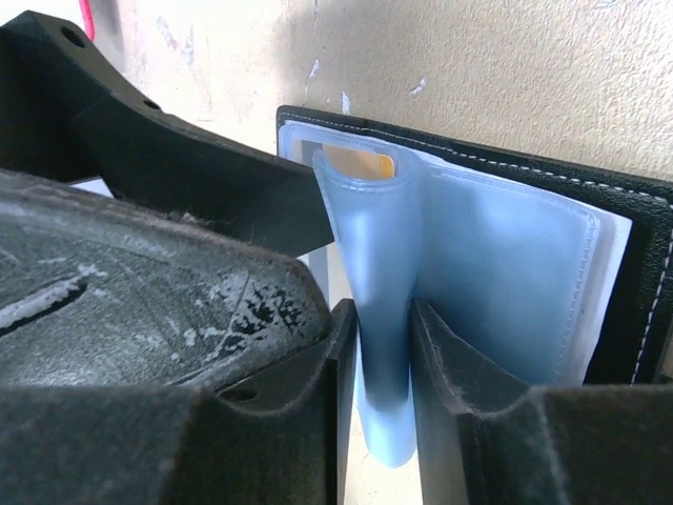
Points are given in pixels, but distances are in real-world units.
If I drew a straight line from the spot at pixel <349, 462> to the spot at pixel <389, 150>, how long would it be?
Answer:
The real-world distance between the spot at pixel <349, 462> and the spot at pixel <389, 150> is approximately 17.2 centimeters.
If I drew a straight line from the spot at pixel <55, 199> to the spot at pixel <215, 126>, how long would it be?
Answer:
The real-world distance between the spot at pixel <55, 199> and the spot at pixel <215, 126> is approximately 21.1 centimeters.
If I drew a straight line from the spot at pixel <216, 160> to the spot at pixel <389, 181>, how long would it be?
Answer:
The real-world distance between the spot at pixel <216, 160> and the spot at pixel <389, 181> is approximately 5.5 centimeters.
